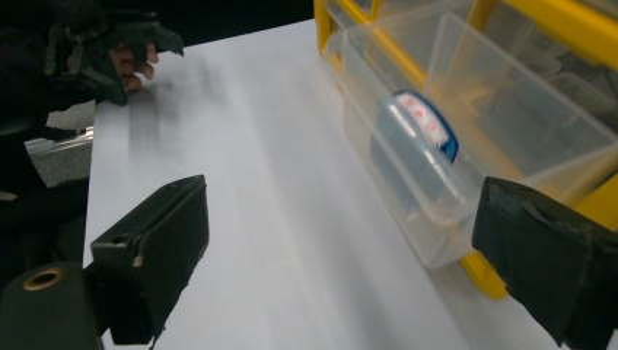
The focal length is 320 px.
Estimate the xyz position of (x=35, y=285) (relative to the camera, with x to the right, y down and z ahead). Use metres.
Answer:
(-0.050, 0.020, 0.057)

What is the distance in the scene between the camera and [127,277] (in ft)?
0.203

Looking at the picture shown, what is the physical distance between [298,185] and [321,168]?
35 millimetres

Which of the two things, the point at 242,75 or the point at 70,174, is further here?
the point at 70,174

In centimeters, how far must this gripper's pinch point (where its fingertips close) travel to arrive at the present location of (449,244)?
7.9

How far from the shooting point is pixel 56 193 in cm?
41.6

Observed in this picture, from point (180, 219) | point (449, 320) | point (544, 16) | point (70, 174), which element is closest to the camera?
point (180, 219)

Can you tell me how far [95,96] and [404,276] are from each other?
462mm

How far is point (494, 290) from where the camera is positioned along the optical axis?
250mm

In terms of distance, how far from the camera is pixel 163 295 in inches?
2.77

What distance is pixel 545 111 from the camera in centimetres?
15.3

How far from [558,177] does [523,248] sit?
8.1 centimetres

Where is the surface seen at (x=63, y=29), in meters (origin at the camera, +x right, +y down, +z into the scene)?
(-0.267, -0.158, 0.343)

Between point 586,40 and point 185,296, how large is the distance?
12.91 inches

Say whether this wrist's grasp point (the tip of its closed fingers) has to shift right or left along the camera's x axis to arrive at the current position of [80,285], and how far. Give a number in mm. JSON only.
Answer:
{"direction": "left", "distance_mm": 50}

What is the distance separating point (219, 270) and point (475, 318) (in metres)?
0.230

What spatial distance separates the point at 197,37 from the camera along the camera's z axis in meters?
0.644

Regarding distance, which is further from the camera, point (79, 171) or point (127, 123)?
point (79, 171)

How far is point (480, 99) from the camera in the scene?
7.42 inches

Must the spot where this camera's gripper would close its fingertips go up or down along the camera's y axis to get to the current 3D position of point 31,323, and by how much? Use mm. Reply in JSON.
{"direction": "down", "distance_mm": 17}

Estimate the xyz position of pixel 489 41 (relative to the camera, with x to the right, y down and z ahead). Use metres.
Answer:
(0.097, -0.071, 0.168)

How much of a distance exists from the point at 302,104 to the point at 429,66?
0.781 feet

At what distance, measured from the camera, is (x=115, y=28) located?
37.1cm

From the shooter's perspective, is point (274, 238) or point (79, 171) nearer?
point (274, 238)

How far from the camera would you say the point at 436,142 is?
0.511ft

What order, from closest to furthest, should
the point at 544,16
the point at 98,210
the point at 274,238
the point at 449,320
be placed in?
1. the point at 544,16
2. the point at 449,320
3. the point at 274,238
4. the point at 98,210

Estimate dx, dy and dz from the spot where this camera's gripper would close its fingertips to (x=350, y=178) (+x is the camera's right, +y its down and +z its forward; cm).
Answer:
(3.8, -0.2, 24.3)
